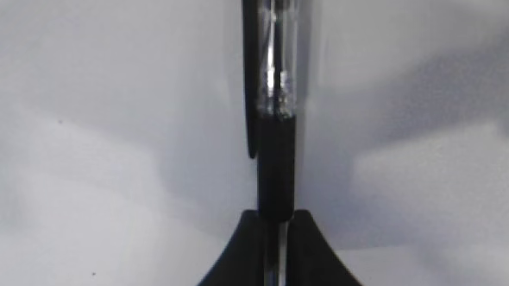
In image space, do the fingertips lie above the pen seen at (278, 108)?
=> no
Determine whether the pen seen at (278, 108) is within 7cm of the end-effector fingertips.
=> yes
